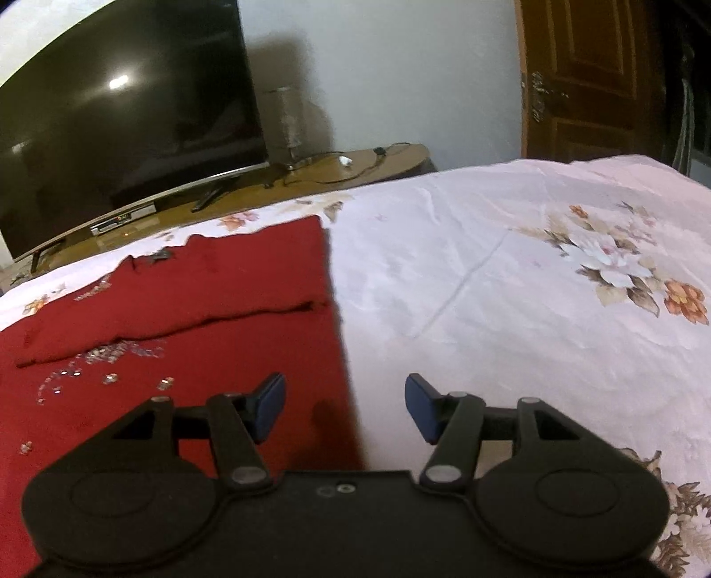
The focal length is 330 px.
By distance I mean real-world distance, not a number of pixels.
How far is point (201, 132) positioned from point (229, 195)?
0.212 m

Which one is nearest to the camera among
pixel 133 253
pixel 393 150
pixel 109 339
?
pixel 109 339

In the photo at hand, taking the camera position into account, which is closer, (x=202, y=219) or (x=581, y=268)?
(x=581, y=268)

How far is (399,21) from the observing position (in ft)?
2.783

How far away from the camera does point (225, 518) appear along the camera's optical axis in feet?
0.144

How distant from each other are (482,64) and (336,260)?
3.864ft

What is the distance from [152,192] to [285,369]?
93.2 centimetres

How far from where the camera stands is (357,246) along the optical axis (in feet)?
1.169

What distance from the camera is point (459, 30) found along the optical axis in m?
0.864

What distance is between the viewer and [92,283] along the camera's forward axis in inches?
15.33

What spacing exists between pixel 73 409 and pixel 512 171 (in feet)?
2.266

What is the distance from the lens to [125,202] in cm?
86.2

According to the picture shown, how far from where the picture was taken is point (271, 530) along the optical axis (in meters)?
0.042

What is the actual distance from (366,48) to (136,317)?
111.7 cm

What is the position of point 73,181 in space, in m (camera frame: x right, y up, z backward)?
(-0.899, 0.389, -0.766)

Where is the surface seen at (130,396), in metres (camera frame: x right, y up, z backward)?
(-0.168, -0.076, -0.212)

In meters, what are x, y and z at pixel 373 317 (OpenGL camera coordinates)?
(0.022, -0.014, -0.261)

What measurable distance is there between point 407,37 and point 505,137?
1.839ft

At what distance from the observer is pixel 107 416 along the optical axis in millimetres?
195

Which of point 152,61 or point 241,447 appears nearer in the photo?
point 241,447

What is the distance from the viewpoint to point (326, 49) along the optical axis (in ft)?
2.950

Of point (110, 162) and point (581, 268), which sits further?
point (110, 162)

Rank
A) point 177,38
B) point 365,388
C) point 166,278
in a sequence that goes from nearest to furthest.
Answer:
point 365,388 → point 166,278 → point 177,38
